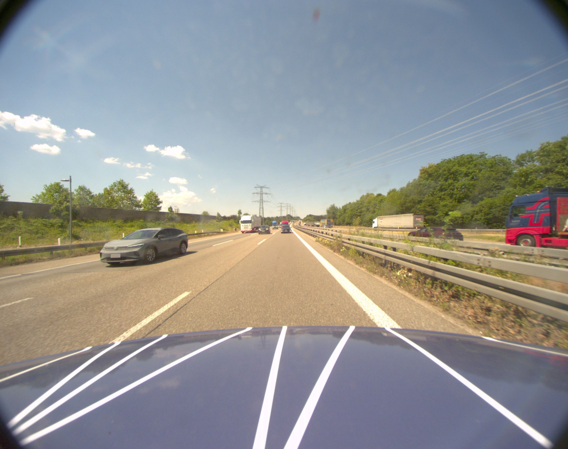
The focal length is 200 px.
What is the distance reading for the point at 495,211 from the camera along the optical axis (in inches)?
1418

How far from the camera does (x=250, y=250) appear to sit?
13.1 metres

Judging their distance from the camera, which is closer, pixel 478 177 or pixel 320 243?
pixel 320 243

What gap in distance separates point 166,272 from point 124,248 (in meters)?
2.44

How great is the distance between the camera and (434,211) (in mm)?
50638

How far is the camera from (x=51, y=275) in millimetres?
7983

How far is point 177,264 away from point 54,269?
213 inches

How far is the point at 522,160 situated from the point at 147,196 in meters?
83.6

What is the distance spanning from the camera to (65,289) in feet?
19.3

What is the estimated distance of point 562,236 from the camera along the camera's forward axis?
1126cm

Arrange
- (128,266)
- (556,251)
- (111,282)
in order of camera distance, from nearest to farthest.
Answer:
1. (111,282)
2. (128,266)
3. (556,251)

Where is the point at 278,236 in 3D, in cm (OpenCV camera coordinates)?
(-92, 134, 2647)

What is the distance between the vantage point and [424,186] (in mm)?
54432

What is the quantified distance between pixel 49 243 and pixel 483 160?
258 feet

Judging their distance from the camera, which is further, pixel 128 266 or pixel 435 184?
pixel 435 184

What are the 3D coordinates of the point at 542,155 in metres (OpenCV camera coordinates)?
(44.46, -12.24, 34.51)

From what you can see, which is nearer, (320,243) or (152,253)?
(152,253)

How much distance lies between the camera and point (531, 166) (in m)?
34.0

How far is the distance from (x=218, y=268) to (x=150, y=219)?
147ft

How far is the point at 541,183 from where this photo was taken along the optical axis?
101 ft

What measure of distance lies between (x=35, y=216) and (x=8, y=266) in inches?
1033

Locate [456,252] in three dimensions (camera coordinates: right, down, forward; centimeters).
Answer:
(574, 85, 668)

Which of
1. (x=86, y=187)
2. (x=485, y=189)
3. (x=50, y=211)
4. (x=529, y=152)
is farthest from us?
(x=86, y=187)
